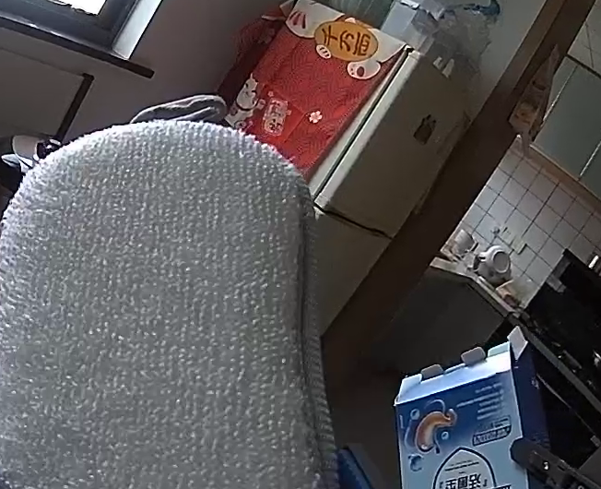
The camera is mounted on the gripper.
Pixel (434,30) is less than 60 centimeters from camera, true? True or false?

false

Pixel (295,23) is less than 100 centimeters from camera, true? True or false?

false

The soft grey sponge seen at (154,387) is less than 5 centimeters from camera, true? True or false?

false

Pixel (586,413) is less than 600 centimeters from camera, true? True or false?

true

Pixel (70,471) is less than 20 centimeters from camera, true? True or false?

true

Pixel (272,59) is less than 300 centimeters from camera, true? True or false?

true

